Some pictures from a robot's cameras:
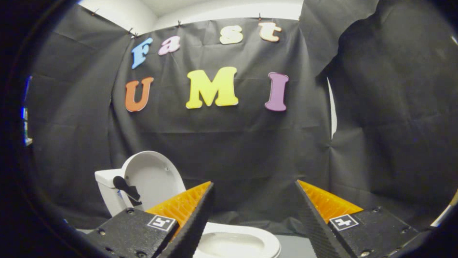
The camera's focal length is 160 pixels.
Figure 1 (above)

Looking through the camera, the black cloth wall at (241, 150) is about 111.3 centimeters away.
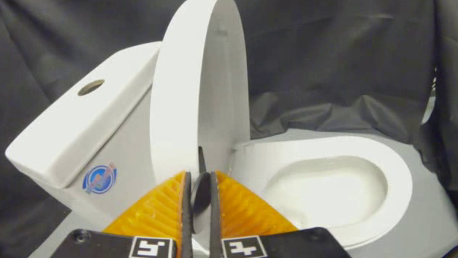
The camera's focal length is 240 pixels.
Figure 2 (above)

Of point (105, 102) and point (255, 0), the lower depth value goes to point (105, 102).
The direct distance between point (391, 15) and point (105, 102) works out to 106.3 centimeters.
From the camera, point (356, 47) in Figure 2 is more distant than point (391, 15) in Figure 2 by 17.3 centimeters.
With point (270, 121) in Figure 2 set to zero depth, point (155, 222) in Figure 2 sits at -116.1 centimeters.
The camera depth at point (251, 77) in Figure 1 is 107.8 centimeters.
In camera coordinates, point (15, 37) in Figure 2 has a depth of 74.4 centimeters.
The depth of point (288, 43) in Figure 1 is 102.7 centimeters.
